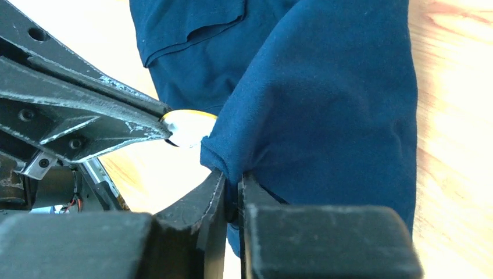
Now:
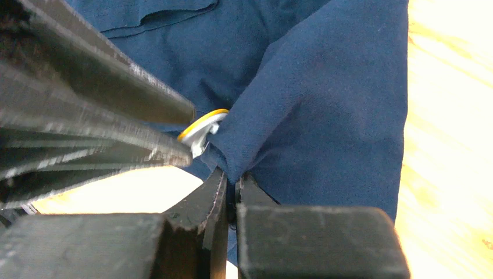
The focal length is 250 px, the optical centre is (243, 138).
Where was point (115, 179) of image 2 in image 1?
[168, 166]
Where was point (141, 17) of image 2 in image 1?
[187, 35]
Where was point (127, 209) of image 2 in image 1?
[175, 191]
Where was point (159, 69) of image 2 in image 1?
[199, 74]
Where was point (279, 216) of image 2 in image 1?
on the gripper
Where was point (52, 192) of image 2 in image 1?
[100, 151]
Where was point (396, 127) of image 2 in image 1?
[405, 110]
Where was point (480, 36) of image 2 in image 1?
out of view
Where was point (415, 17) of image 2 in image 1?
out of view
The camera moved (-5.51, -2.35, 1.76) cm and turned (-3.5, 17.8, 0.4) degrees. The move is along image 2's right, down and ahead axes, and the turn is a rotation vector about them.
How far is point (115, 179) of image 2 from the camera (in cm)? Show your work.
In image 1: (168, 166)
Lens distortion: small
Without the rotation = (168, 166) rotated by (3.5, -17.8, -0.4) degrees = (72, 155)
Parallax in x = 72 - 115 = -43 px
Pixels from centre = 72 - 243 = -171 px
Depth = (focal length * move right - pixels from centre * move ahead) / parallax = (250 * (-5.51) - (-171) * 1.76) / (-43) = (-1377.5 - (-300.96)) / (-43) = -1076.54 / (-43) = 25.0 cm
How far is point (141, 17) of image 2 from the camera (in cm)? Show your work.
In image 1: (187, 35)
Lens distortion: small
Without the rotation = (187, 35) rotated by (3.5, -17.8, -0.4) degrees = (92, 2)
Parallax in x = 92 - 141 = -49 px
Pixels from centre = 92 - 243 = -151 px
Depth = (focal length * move right - pixels from centre * move ahead) / parallax = (250 * (-5.51) - (-151) * 1.76) / (-49) = (-1377.5 - (-265.76)) / (-49) = -1111.74 / (-49) = 22.7 cm
